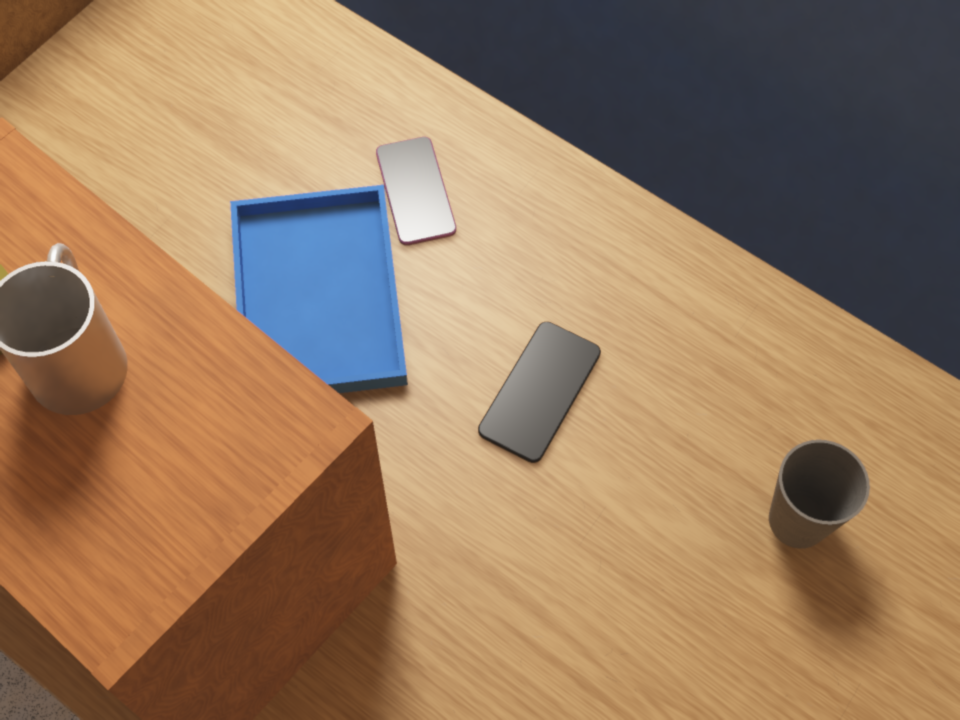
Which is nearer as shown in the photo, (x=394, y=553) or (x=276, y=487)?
(x=276, y=487)

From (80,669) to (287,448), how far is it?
451 mm

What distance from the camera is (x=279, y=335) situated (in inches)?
57.48

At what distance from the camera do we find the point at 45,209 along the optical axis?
1.102m

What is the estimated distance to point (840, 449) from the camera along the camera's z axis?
1285mm

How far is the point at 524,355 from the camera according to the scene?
144.5 cm

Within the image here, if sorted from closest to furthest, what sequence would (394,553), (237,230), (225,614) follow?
(225,614)
(394,553)
(237,230)

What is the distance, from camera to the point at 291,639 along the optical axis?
1210 mm

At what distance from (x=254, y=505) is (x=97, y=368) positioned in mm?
157

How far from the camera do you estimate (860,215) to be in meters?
1.652

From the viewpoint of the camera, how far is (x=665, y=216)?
1.537m

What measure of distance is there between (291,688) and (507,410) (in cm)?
36.9

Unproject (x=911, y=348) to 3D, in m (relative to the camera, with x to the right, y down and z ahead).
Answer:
(0.597, -0.016, 1.797)

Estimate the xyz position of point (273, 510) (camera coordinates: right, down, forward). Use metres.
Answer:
(-0.156, 0.114, 0.983)

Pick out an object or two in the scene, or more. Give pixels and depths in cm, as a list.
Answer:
- phone [539, 392]: 142.5 cm
- mug [49, 322]: 102.7 cm

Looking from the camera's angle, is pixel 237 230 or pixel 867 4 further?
pixel 237 230

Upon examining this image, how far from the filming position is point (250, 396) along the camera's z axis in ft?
3.366

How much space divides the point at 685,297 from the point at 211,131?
1.996 feet
